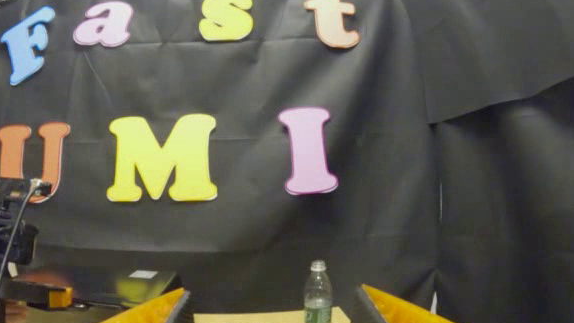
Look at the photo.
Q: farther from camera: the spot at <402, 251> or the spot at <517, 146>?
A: spot at <402, 251>
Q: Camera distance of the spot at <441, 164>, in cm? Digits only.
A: 99.8
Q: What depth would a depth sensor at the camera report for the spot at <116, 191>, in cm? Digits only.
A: 91.8
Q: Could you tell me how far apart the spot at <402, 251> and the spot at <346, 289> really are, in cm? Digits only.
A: 23.3
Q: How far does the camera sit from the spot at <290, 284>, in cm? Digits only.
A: 92.1
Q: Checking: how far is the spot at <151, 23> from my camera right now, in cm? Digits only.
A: 102.4
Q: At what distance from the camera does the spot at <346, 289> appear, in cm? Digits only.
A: 93.9
